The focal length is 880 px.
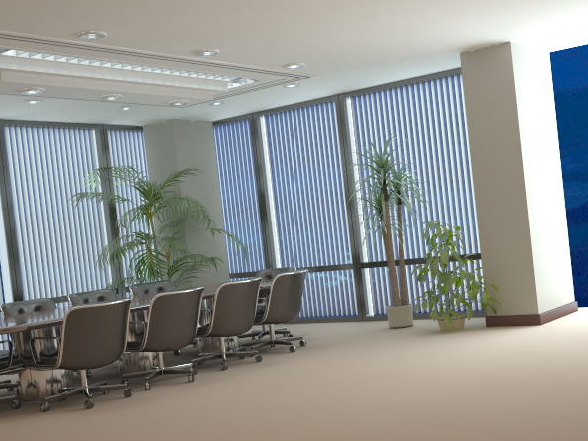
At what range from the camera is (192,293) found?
8114 mm

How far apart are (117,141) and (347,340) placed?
4.81 m

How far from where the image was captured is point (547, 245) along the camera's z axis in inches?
378

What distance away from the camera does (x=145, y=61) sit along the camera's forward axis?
8543mm

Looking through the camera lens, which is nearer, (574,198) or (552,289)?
(552,289)

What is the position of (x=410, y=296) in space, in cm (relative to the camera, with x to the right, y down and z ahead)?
(151, 99, 1129)

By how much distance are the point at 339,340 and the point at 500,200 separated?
7.82 ft

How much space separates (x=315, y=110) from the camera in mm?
12067

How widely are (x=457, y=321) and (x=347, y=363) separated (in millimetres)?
1963

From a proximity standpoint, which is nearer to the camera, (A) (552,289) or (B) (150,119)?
(A) (552,289)

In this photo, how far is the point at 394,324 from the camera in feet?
34.2

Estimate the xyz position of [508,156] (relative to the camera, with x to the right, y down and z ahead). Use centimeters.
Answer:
(231, -69, 936)

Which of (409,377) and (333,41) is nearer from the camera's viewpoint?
(409,377)

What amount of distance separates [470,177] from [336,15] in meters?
3.93

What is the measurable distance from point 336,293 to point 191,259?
2054 millimetres

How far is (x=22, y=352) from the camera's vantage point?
8055 millimetres

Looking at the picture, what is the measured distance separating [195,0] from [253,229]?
6.57 m

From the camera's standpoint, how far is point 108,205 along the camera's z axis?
481 inches

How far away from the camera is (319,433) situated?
5.40 meters

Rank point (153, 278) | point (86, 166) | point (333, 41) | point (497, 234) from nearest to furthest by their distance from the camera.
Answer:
1. point (333, 41)
2. point (497, 234)
3. point (86, 166)
4. point (153, 278)

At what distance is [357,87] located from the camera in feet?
37.1

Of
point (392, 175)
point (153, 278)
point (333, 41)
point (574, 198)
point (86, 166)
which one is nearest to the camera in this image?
point (333, 41)

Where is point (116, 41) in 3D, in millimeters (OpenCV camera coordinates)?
(-1502, -1518, 7645)
